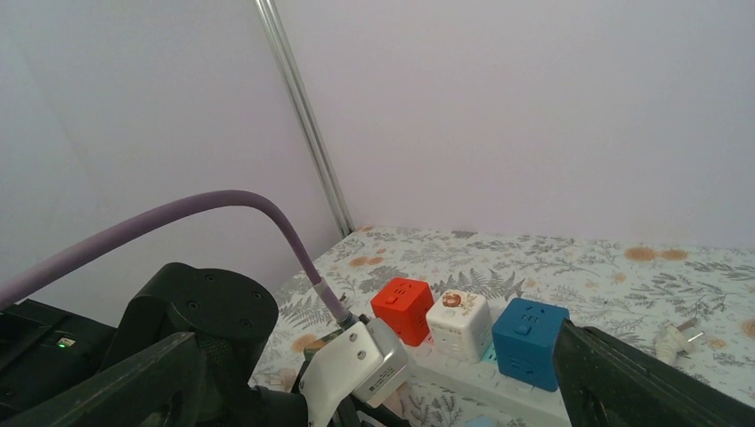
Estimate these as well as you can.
Along the viewing direction, how far away is the blue cube at pixel (528, 324)?
[A] 37.5 cm
[B] 77.8 cm
Answer: [A]
What's the straight-line gap from fingertip to the red cube socket?
[A] 83.9 cm
[B] 38.5 cm
[C] 56.8 cm
[D] 124.0 cm
Answer: [B]
Would lining up on the white plug at pixel (672, 342) mean heading right?
[A] Yes
[B] No
Answer: [A]
gripper has to go right for the blue cube at pixel (528, 324)?
[A] Yes
[B] No
Answer: [A]
How far forward until the jaws are level with the white plug at pixel (672, 342)?
[A] 11.2 cm
[B] 23.0 cm
[C] 47.1 cm
Answer: [B]
